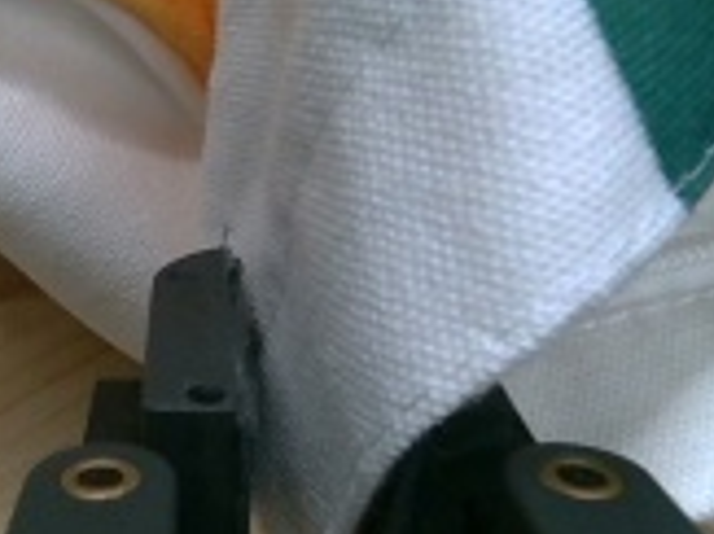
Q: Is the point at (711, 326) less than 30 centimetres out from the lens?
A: Yes.
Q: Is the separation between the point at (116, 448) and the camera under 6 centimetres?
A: No.
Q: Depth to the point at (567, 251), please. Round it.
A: 6 centimetres.
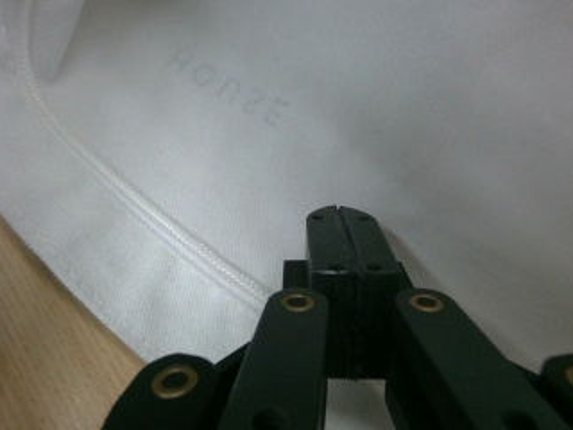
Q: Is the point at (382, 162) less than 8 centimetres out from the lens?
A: No.
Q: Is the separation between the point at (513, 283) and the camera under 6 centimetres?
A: No.
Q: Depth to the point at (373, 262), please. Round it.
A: 8 centimetres.
